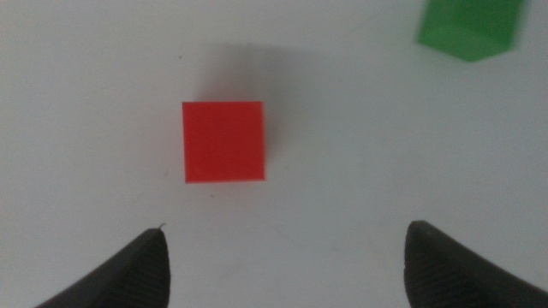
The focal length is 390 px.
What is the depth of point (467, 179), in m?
0.32
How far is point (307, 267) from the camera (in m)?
0.30
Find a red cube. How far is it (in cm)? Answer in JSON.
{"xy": [223, 140], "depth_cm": 23.9}
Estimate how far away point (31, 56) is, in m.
0.27
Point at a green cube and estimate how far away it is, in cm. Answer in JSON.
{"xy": [471, 25], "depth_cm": 26.1}
